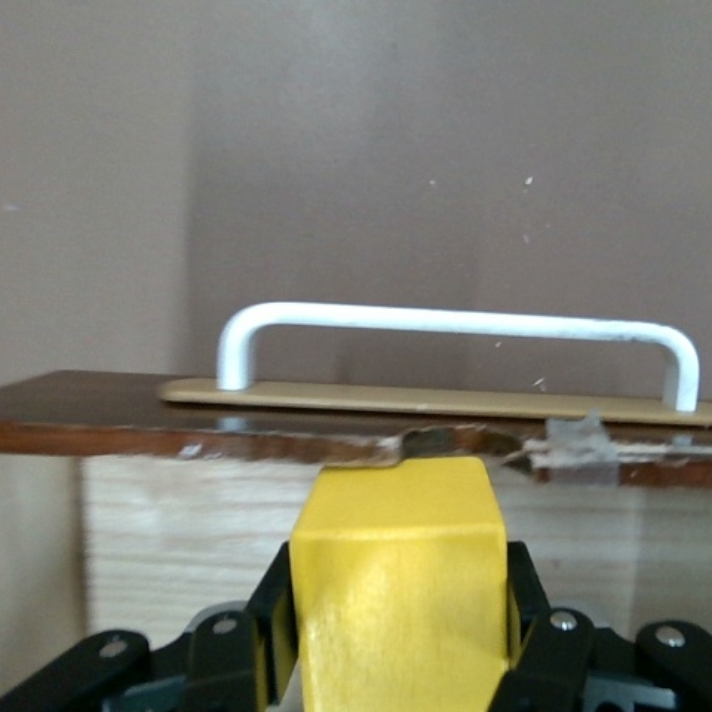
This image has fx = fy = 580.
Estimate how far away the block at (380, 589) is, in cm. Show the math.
Physical size ≈ 4.8 cm
Edges: (294, 595), (506, 582)
Size in pixels = √((506 − 294)² + (595 − 582)²) = 212 px
Distance = focal length × physical size / size in pixels = 580 × 4.8 / 212 = 13.1 cm
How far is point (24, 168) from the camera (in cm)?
31.4
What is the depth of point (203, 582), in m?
0.24
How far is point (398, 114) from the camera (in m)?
0.32
